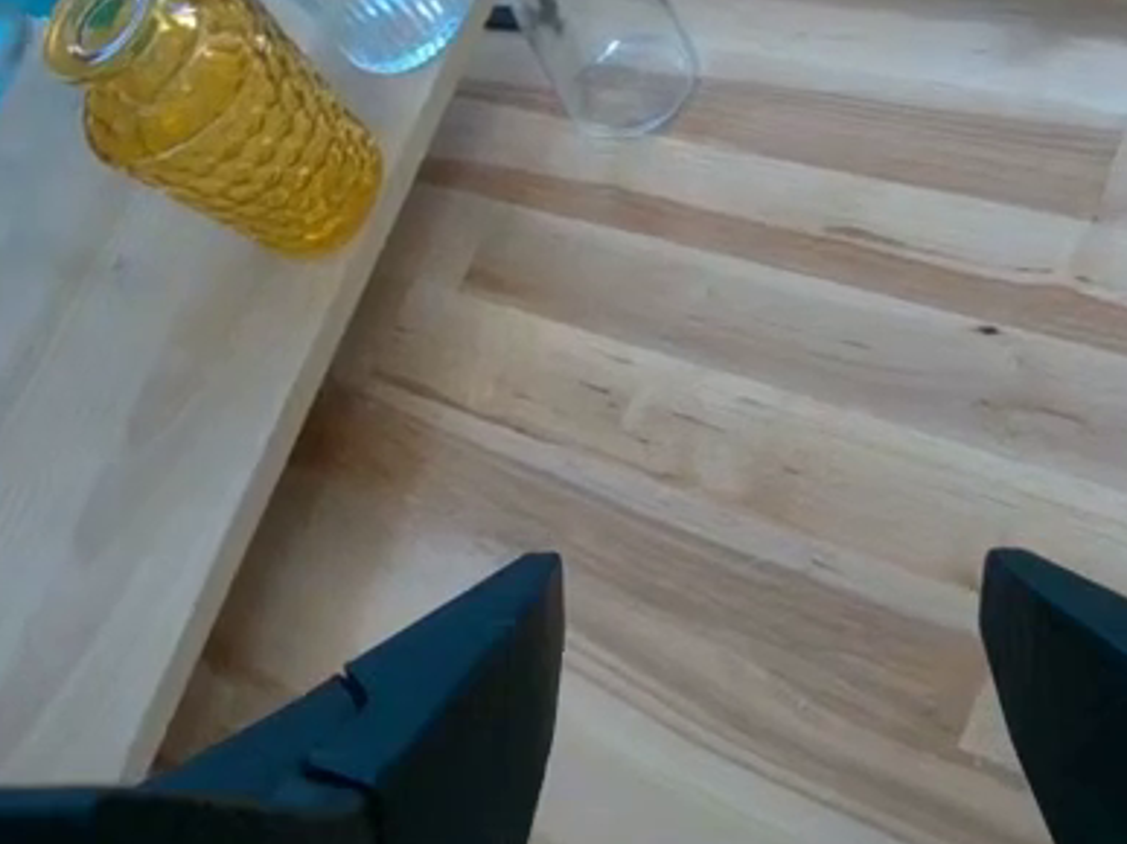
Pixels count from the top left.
Tell me the distance from the viewpoint to the yellow vase. (Unit: millimeters) Tell me briefly.

About 296 millimeters.

Before the grasp: does the yellow vase fit within a 30 millimeters grip aperture? (yes/no)

No.

